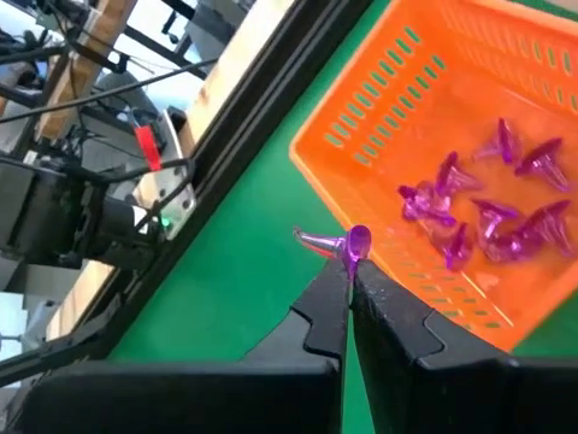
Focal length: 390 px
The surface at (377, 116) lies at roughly 226 millimetres from the camera.
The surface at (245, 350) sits 295 millimetres from the camera.
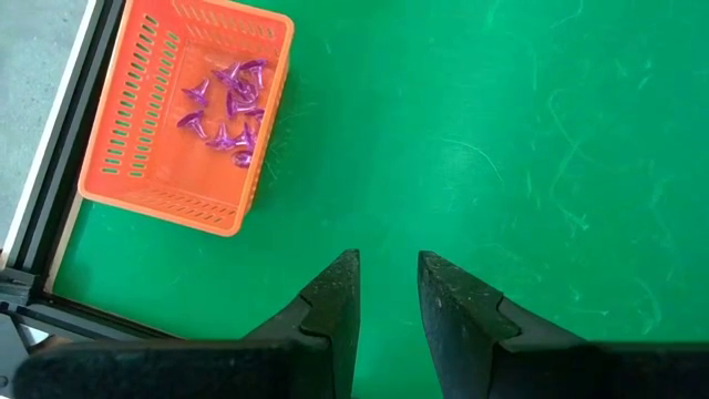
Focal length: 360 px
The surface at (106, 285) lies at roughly 296 millimetres from the camera.
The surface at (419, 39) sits 295 millimetres from the camera.
